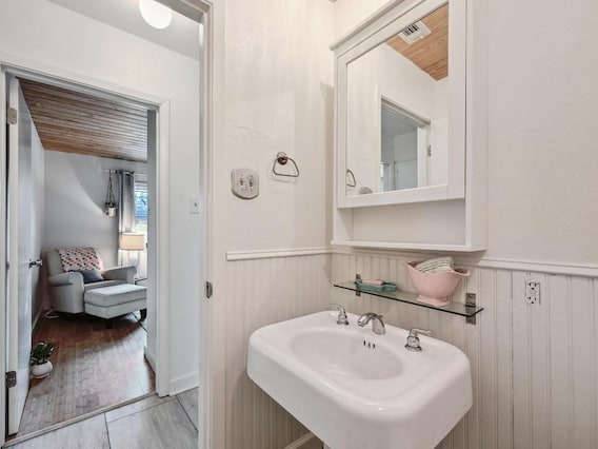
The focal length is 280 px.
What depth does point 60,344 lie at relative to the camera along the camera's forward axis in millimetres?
2724

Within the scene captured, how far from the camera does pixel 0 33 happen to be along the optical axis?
137 centimetres

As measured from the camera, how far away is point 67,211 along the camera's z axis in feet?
13.9

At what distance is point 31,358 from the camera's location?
2.07m

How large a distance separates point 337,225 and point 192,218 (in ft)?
3.96

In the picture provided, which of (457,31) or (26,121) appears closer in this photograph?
(457,31)

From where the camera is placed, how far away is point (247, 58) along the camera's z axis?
3.91ft

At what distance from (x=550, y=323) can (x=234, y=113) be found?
1.29m

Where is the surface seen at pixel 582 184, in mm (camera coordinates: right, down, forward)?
(774, -108, 775)

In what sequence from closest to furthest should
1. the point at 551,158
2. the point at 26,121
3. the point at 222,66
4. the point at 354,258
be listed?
the point at 551,158, the point at 222,66, the point at 354,258, the point at 26,121

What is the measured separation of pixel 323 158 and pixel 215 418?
124 cm

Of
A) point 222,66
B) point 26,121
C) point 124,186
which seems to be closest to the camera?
point 222,66

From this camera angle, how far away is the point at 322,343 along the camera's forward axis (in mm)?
1103

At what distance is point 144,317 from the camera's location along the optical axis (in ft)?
11.8

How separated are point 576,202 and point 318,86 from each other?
1123 mm

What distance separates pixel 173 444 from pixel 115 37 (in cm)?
242

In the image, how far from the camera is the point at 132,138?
11.4ft

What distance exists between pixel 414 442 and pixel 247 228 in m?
0.87

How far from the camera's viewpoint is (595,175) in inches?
29.8

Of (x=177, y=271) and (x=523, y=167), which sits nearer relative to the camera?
(x=523, y=167)

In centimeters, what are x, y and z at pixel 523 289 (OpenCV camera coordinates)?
(69, 20, 87)

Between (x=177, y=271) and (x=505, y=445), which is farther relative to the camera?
(x=177, y=271)

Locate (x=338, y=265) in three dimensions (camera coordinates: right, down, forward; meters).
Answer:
(0.21, 0.21, 1.47)
